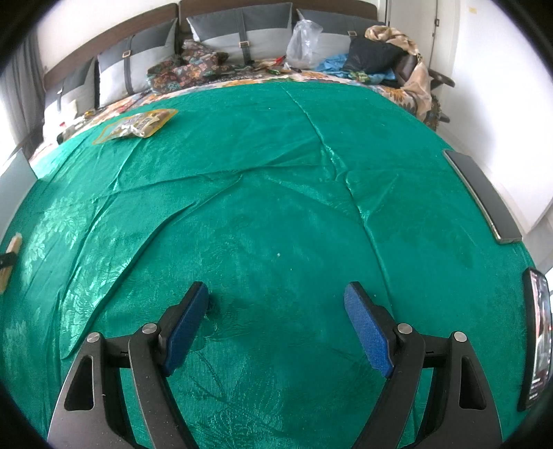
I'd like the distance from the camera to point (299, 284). About 5.0 inches from the camera.
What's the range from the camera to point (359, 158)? I'd estimate 8.3 inches.
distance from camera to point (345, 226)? Roughly 6.0 inches.
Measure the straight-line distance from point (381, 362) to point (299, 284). Roughly 2.8 inches in a straight line.
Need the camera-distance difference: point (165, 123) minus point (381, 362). Point (165, 123) is farther by 9.3 inches.
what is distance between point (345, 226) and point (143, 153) My estimate is 10.4 inches.
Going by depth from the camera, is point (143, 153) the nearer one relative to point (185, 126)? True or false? true
